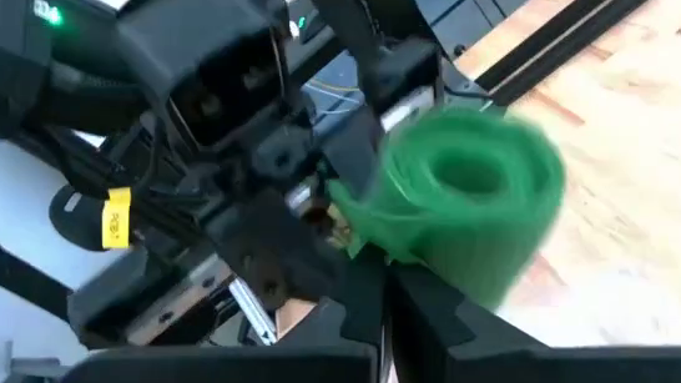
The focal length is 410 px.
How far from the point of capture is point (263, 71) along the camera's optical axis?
160mm

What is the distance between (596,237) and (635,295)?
63 mm

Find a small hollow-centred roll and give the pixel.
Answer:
[472,203]

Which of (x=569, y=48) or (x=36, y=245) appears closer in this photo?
(x=569, y=48)

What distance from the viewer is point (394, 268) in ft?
0.295

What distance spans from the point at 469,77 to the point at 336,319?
25.64 inches

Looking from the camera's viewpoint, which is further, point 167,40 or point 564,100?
point 564,100

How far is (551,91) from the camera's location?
0.516 meters

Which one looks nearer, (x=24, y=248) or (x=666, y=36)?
(x=666, y=36)

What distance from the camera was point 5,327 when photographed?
2.236 metres

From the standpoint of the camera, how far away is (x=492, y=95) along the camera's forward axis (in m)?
0.566

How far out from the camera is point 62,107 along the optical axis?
177 millimetres

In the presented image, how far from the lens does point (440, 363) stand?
0.060 metres

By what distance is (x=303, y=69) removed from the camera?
83.2 cm

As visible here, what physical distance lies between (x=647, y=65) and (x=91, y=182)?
668 mm

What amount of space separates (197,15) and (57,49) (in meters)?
0.076

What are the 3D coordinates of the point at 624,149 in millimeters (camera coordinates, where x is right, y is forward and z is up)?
(290, 406, 43)

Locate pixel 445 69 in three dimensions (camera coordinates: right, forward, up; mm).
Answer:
(171, 651, 198)
